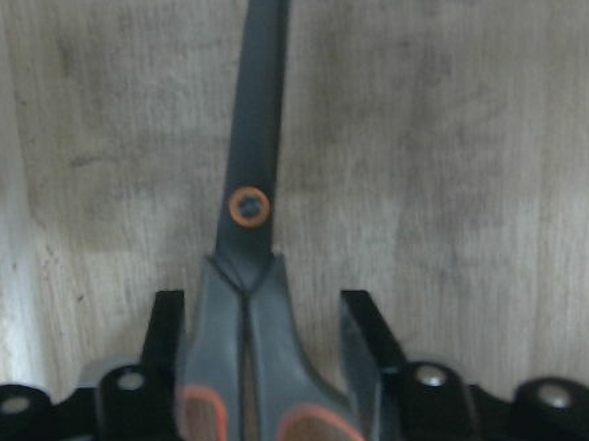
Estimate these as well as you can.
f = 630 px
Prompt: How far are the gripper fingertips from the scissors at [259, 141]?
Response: The scissors at [259, 141] is 47 millimeters away.

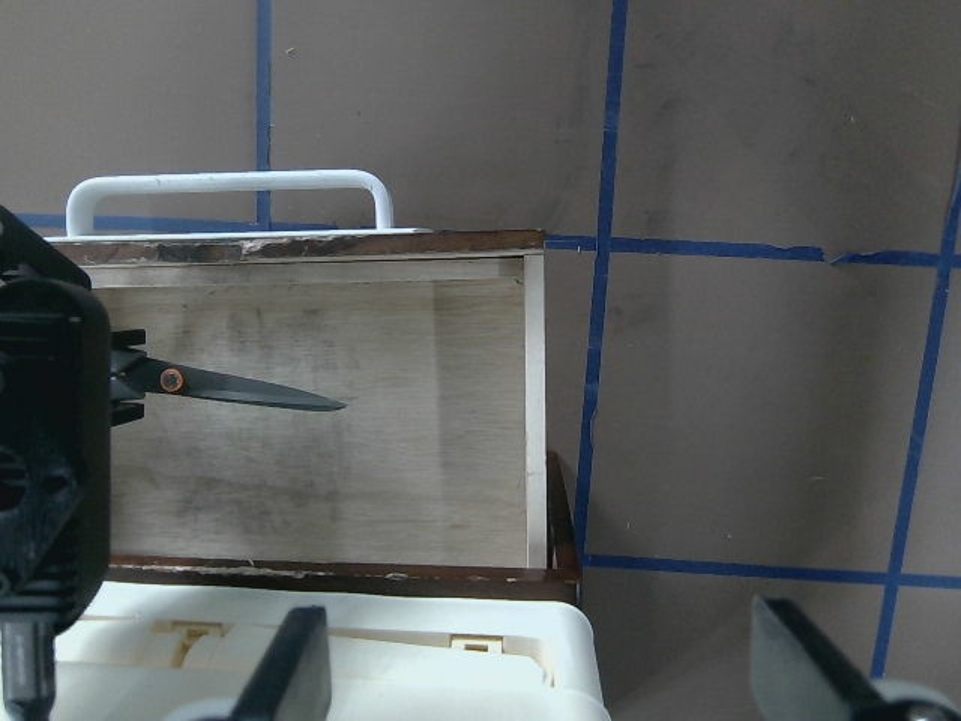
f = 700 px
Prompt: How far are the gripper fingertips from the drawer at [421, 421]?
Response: The drawer at [421, 421] is 239 millimeters away.

